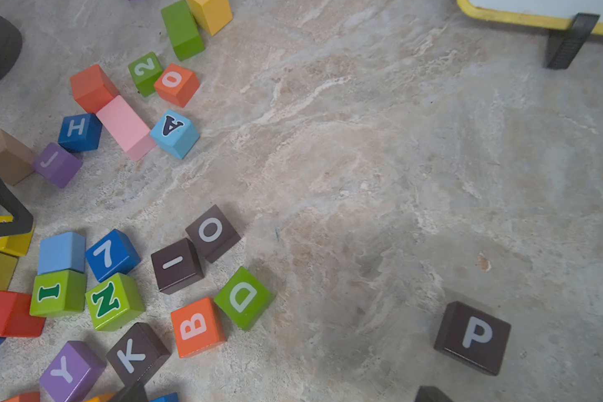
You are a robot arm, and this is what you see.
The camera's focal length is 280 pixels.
- Give the vertical distance between the gripper's pointing direction and the long pink block near [125, 127] in the hand-mounted camera view. (in millimeters) Just the number. Positive means down.
= -58
- Does the long pink block near [125, 127] lie left or right of the jaws?
= left
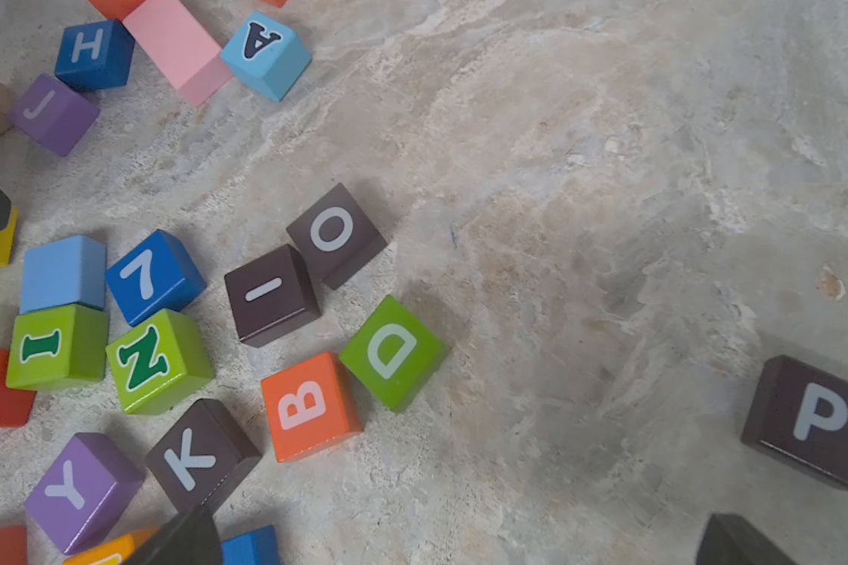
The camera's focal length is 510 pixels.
- Give the vertical distance between the gripper's pointing direction and the block in the hand-mounted camera view. (in millimeters) Just the number. Count down as positive.
= -57
- Does the block lie left or right of the jaws?
= left
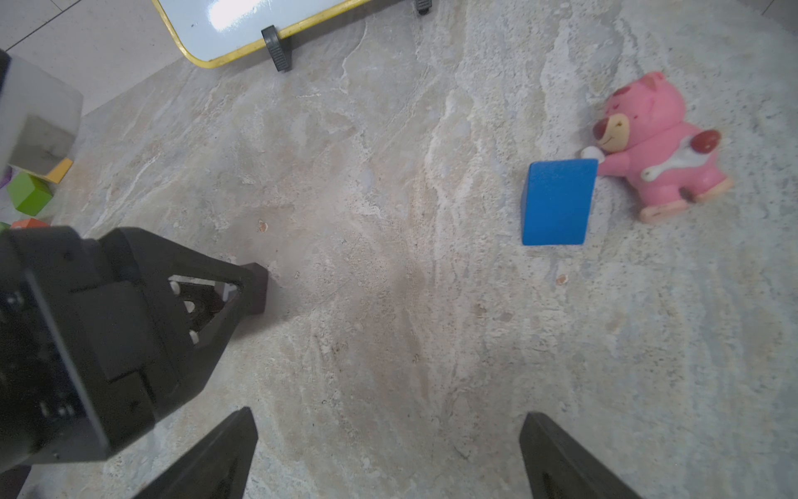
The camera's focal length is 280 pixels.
- Give the vertical distance between the gripper's pointing direction and the blue wedge block in the hand-mounted camera view. (in millimeters) Just the number. Positive means down.
= -50
- Does the blue wedge block lie left or right of the jaws?
= right
